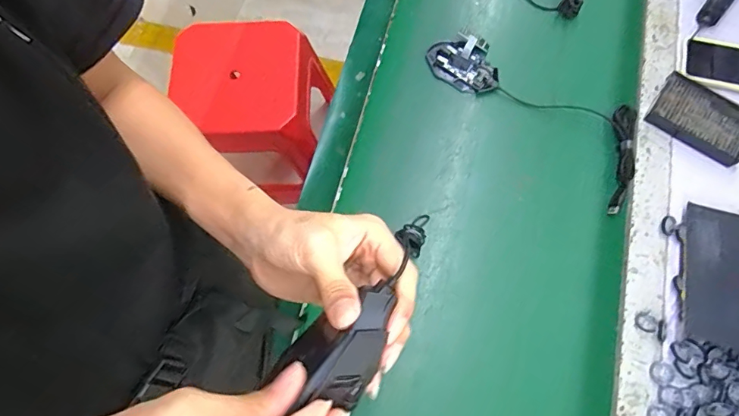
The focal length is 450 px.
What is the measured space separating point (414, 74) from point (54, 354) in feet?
1.823

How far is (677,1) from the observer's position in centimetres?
68.5

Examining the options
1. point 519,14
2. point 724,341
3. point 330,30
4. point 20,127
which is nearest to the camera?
point 20,127

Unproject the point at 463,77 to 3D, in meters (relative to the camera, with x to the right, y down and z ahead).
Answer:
(0.144, -0.198, 0.668)

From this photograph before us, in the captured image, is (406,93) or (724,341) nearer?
(724,341)

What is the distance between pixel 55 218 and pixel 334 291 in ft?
0.489

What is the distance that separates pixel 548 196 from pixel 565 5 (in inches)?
12.42

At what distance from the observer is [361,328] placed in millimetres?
252

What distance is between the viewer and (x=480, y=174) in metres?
0.637

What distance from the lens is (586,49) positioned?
0.672 metres

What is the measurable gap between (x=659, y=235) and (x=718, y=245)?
69mm

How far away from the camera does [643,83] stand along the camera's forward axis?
647 millimetres

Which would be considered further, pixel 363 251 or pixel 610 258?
pixel 610 258

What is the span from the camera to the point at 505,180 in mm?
634

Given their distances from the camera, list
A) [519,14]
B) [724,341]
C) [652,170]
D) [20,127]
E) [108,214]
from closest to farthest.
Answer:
[20,127]
[108,214]
[724,341]
[652,170]
[519,14]

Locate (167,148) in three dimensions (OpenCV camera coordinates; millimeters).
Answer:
(-158, -47, 369)

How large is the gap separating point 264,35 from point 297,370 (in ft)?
3.087

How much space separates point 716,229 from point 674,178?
0.085 meters

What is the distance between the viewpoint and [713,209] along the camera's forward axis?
1.892 feet

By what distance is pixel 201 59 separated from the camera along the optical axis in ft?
3.406

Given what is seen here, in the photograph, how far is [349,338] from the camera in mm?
251

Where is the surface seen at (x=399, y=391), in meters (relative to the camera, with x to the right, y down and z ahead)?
(0.039, 0.227, 0.573)

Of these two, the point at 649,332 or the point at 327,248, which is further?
the point at 649,332
